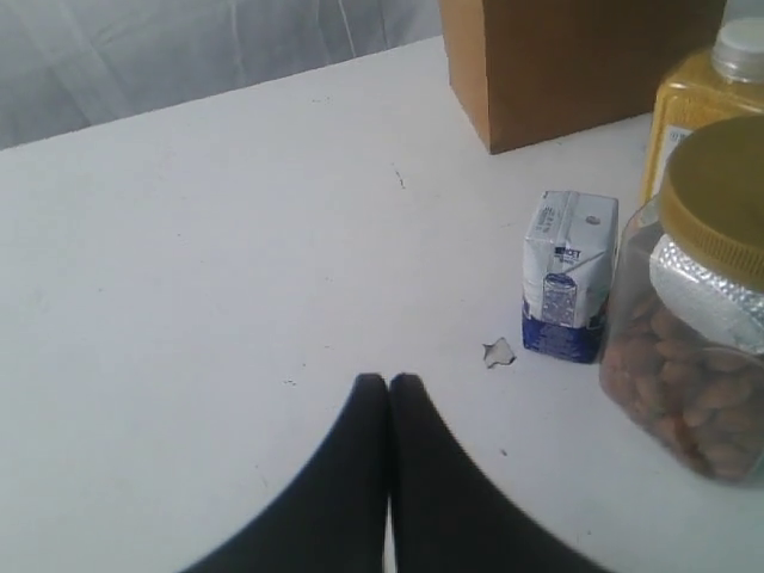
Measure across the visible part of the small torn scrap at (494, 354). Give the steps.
True size ≈ 1.9 cm
Edge pixels: (484, 359), (510, 348)
Apparent size = √((510 − 484)² + (359 − 348)²) = 28 px
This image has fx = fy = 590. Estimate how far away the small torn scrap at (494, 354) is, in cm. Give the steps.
Depth = focal length × true size / apparent size = 590 × 1.9 / 28 = 40.0 cm
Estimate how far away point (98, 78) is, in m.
0.762
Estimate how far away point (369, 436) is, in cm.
9.0
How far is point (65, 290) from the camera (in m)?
0.498
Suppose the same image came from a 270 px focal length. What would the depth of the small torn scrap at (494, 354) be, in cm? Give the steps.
Depth = focal length × true size / apparent size = 270 × 1.9 / 28 = 18.3 cm
